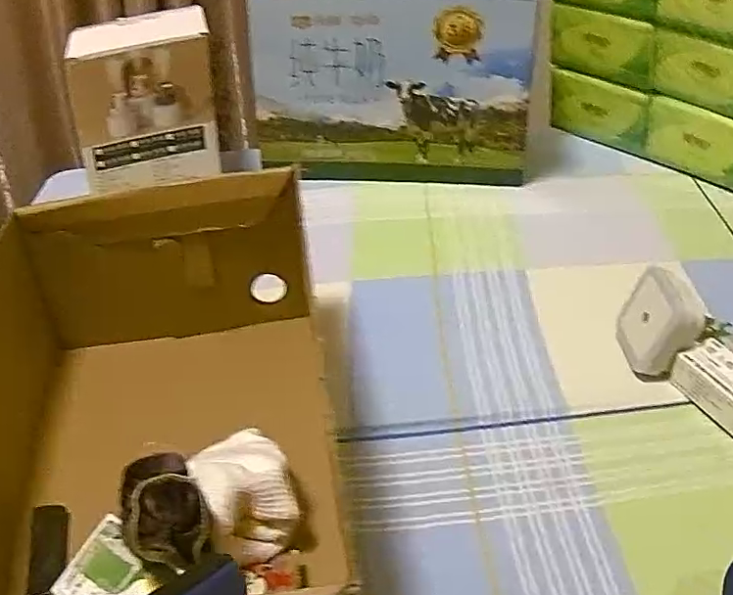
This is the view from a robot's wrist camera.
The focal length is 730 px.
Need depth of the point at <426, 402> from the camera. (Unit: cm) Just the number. 49.0
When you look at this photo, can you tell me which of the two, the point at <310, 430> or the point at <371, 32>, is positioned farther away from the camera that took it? point at <371, 32>
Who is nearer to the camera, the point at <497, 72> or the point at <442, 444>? point at <442, 444>
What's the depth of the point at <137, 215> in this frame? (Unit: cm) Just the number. 49.6
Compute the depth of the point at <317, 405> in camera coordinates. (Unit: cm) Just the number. 48.6
